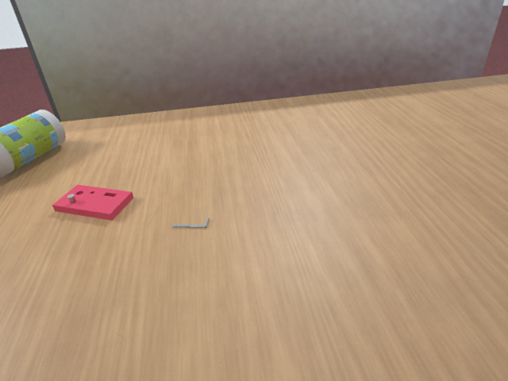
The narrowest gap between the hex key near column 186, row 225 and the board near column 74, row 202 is 75 mm.
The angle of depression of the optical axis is 34°.
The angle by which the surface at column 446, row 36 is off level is 90°.
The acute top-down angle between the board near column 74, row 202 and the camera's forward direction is 72°.
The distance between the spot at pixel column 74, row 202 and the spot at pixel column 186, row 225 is 149 mm.
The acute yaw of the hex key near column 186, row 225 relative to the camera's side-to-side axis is 5°.
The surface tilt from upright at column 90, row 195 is 88°.
